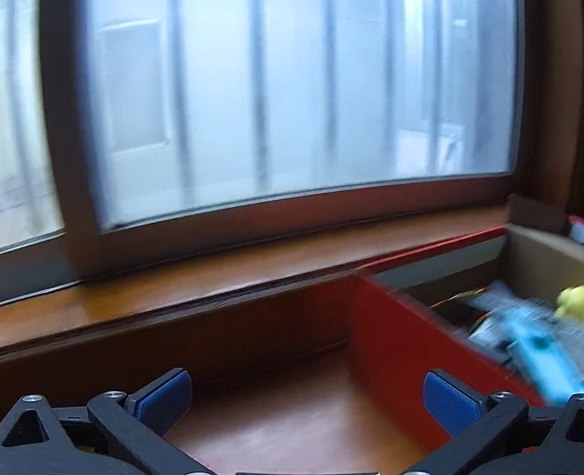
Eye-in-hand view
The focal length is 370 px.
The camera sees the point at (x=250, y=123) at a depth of 0.537 meters.
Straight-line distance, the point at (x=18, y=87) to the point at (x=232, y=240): 0.372 meters.
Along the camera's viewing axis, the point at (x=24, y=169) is 0.412 meters out.
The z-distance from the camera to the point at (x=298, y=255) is 0.400 meters.
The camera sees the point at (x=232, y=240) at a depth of 0.427 meters.
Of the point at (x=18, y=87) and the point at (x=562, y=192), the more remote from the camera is the point at (x=562, y=192).
